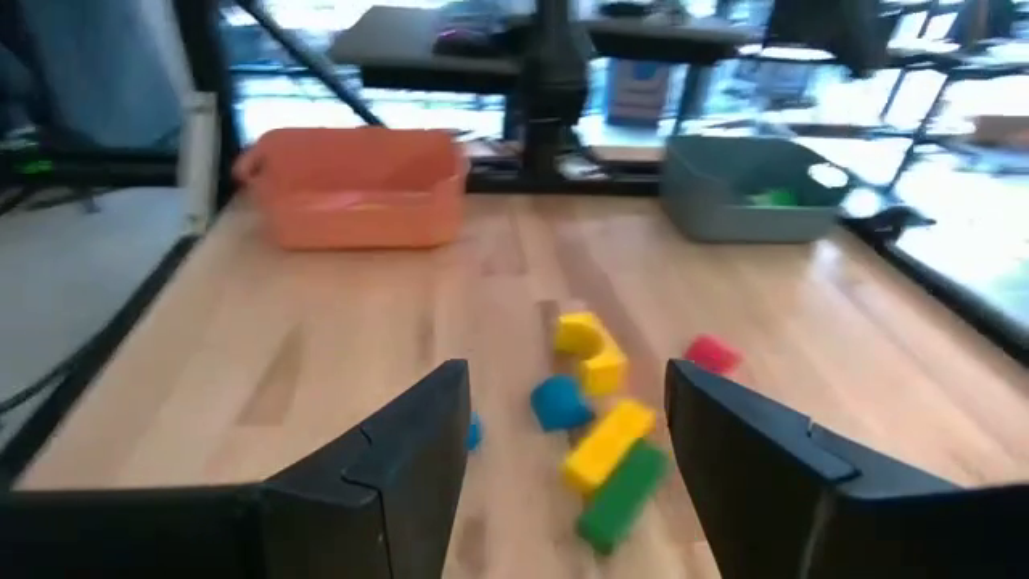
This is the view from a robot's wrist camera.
Prompt: Looking at the green block near (608, 515), how wide is it?
Response: 0.023 meters

Prompt: Which is farther away in this picture, the red block near (709, 353) or the green block near (608, 515)?
Response: The red block

